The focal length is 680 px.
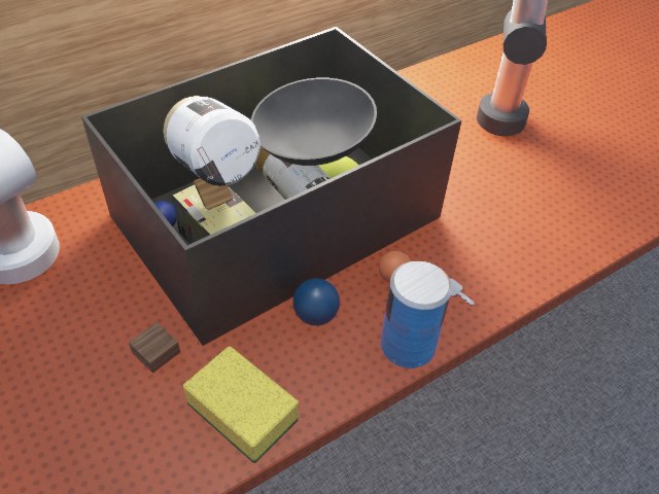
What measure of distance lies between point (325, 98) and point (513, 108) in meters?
0.335

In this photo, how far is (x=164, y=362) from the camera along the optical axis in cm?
78.2

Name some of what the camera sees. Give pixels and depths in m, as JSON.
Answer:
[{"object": "sponge", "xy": [242, 403], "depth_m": 0.710}, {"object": "ball", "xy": [316, 302], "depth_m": 0.789}, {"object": "block", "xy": [154, 347], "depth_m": 0.774}, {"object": "can", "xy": [414, 313], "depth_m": 0.710}]

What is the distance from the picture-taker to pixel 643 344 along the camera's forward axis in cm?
155.9

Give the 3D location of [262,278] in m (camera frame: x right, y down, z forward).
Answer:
(-0.078, 0.036, 0.789)

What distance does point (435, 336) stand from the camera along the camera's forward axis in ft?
2.470

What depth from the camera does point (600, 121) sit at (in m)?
1.125

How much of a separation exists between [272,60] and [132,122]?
0.693 feet

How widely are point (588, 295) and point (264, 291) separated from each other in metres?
1.099

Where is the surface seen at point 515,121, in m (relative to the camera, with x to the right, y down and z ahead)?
(0.291, -0.196, 1.066)

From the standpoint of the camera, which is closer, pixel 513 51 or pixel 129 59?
pixel 513 51

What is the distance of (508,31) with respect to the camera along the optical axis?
0.972m

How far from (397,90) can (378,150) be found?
124 mm

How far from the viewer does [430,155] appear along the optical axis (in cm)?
84.4

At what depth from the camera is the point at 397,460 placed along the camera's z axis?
4.426 feet

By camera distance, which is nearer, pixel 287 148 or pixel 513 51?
pixel 287 148

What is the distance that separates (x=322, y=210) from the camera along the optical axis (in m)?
0.777

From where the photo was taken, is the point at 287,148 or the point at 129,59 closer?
the point at 287,148
